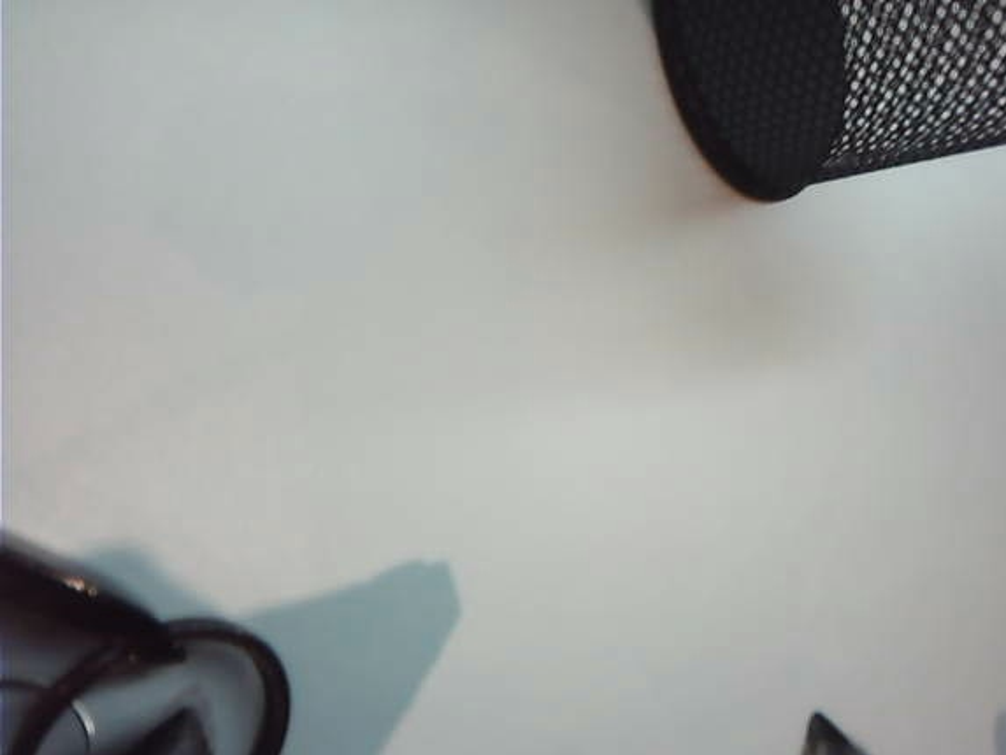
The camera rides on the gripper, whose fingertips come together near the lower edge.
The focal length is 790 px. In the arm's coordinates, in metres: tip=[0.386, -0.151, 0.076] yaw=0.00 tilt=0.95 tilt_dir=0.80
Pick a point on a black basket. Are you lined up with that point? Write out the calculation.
Black basket: pixel (797, 92)
Spot straight below the gripper: (326, 683)
Offset right in the picture ≈ 0.109 m
Offset up in the picture ≈ 0.135 m
Picture right, in the arm's axes = (cos(yaw), sin(yaw)) = (cos(0.00), sin(0.00)) = (1.000, 0.000)
Picture up, in the arm's axes = (-sin(yaw), cos(yaw)) = (0.000, 1.000)
Move = offset right × picture right + offset up × picture up = 0.109 × (1.000, 0.000) + 0.135 × (0.000, 1.000) = (0.109, 0.135) m
Goal = tip + move = (0.386, -0.151) + (0.109, 0.135) = (0.495, -0.016) m
Distance to move = √(0.109² + 0.135²) = 0.174 m
Lined up (within 0.02 m)? 0.174 ≥ 0.02, so no
